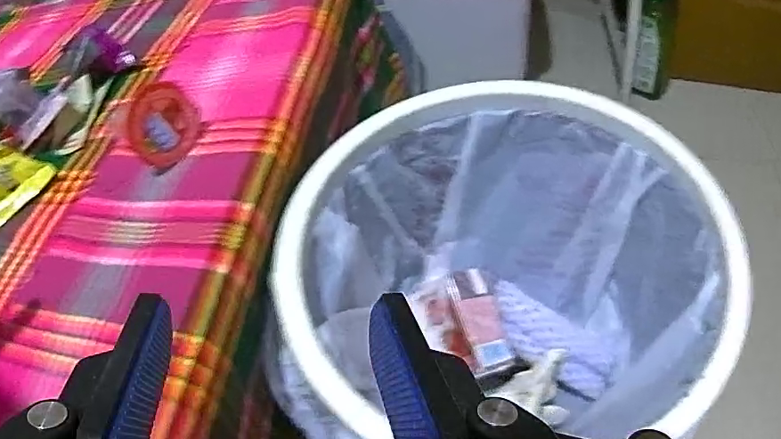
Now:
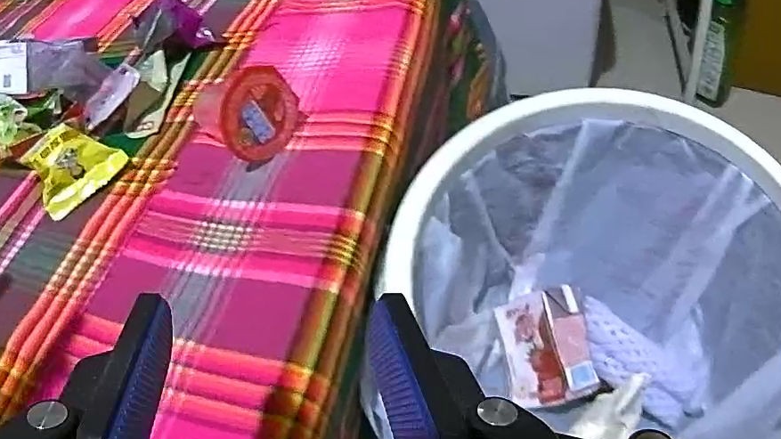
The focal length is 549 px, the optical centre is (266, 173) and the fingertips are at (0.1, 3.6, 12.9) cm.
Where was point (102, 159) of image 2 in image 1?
[32, 174]
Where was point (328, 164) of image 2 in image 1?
[223, 164]
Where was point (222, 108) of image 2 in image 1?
[128, 121]
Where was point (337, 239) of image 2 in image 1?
[227, 228]
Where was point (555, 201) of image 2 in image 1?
[455, 191]
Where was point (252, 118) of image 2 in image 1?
[156, 129]
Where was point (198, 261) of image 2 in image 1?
[109, 254]
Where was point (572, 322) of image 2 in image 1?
[480, 303]
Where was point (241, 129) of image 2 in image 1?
[146, 139]
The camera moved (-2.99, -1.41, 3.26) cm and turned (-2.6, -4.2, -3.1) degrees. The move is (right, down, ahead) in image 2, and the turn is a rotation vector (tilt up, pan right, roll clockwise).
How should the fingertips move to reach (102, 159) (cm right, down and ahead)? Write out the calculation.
In image 1: (32, 174)
Lens distortion: too large to triangulate
Depth by eye ≈ 29.4 cm
Right of the camera ≈ -9.0 cm
Down from the camera ≈ -0.7 cm
From the fingertips = (right, down, depth) - fingertips = (-9.0, -0.7, 29.4) - (0.1, 3.6, 12.9) = (-9.1, -4.3, 16.5) cm
Would the fingertips close on that exact spot? no
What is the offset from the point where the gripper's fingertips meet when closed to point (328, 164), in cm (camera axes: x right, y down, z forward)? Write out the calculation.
In image 1: (223, 164)
Lens distortion: small
With the camera's turn undone = (223, 164) rotated by (2.6, 4.2, 3.1) degrees = (264, 138)
Parallax in x = 264 - 328 = -64 px
Pixels from centre = 264 - 266 = -2 px
Depth = (focal length · move right - pixels from centre · move ahead) / parallax = (549 · (-2.99) - (-2) · 3.26) / (-64) = (-1641.51 - (-6.52)) / (-64) = -1634.99 / (-64) = 25.5 cm
Right of the camera = (x - centre x) · depth / focal length = (328 - 266) · 25.5 / 549 = 2.9 cm
Down from the camera = (y - centre y) · depth / focal length = (164 - 173) · 25.5 / 549 = -0.4 cm
From the fingertips = (right, down, depth) - fingertips = (2.9, -0.4, 25.5) - (0.1, 3.6, 12.9) = (2.8, -4.0, 12.6) cm
Would the fingertips close on that exact spot? no
